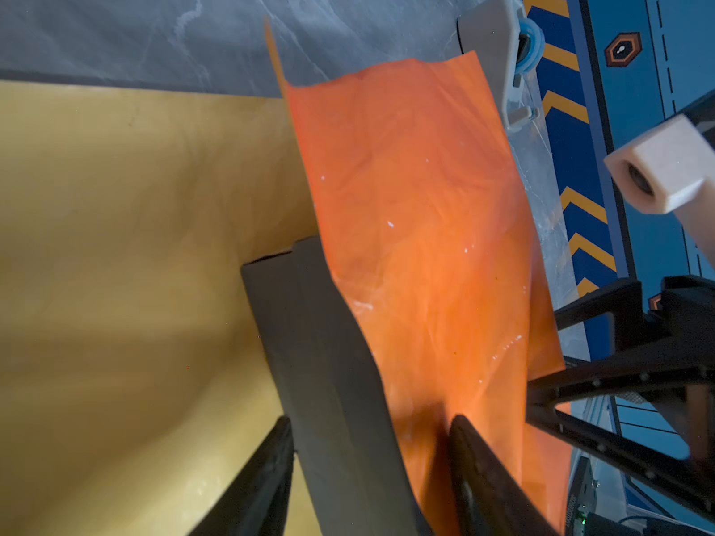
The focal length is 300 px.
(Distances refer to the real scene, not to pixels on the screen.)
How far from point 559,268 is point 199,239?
495 millimetres

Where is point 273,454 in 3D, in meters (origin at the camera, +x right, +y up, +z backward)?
(-0.021, -0.043, -0.077)

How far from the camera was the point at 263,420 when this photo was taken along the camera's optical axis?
0.131 m

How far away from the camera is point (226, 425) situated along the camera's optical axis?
121 mm

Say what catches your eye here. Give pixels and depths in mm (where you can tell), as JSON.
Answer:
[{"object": "white tape dispenser", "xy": [488, 56], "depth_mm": 281}, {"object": "gift box", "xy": [325, 353]}]

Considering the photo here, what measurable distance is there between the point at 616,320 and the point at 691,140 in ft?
0.325

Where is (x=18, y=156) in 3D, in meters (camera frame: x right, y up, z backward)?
(-0.099, 0.031, -0.093)

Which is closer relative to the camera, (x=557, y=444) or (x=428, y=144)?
(x=428, y=144)

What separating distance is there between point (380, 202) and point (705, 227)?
15.6cm

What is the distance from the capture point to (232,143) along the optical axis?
13.4cm

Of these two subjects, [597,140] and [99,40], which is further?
[597,140]

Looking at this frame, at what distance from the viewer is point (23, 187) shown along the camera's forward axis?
3.66 inches

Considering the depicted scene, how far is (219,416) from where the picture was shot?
12.0cm

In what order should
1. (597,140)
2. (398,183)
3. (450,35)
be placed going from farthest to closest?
(597,140)
(450,35)
(398,183)

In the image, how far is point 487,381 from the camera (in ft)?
0.376

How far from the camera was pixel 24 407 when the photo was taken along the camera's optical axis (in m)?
0.089

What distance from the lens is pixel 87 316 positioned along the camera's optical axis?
9.9cm

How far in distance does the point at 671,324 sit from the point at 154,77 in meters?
0.258
